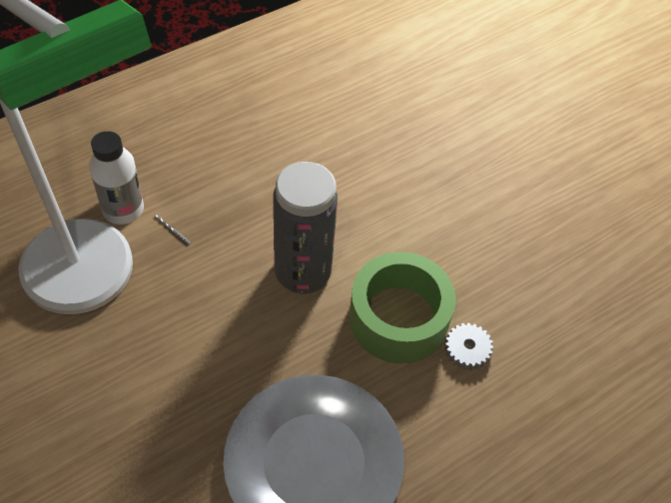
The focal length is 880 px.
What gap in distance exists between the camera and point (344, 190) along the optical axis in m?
1.02

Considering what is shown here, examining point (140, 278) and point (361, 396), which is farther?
point (140, 278)

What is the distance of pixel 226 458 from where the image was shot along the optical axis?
821mm

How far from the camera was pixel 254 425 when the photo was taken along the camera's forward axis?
844mm

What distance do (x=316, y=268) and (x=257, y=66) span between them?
34.7cm

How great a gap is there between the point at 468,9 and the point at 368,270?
48.7 centimetres

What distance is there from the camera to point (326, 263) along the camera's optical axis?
908mm

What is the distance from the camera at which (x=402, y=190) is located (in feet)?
3.37

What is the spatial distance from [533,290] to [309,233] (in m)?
0.27

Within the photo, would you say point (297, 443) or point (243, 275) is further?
point (243, 275)

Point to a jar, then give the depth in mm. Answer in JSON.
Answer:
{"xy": [304, 226], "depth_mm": 834}

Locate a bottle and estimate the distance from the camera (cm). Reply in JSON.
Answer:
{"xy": [115, 179], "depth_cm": 91.5}

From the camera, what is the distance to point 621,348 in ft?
3.03

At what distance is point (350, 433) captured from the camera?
85.2 cm

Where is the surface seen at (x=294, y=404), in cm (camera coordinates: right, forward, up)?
(-4.0, 86.0, -14.9)

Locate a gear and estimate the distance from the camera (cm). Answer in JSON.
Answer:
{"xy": [462, 352], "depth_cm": 89.7}

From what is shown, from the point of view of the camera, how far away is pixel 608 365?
2.988 feet

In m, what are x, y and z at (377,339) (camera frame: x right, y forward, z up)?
(0.042, 0.873, -0.088)

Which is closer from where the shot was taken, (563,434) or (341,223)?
(563,434)

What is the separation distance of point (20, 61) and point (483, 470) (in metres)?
0.57
